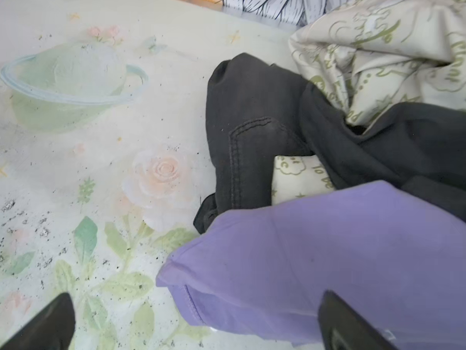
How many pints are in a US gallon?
8 pints
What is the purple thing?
It is a piece of purple cloth.
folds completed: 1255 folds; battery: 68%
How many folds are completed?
1255 folds have been completed.
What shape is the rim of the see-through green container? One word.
Oval
how far r the fingers from the cloth near (354,265)
Use millimetres. Tell me briefly.
It measures 138 millimetres.
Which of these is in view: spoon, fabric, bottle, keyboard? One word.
Fabric
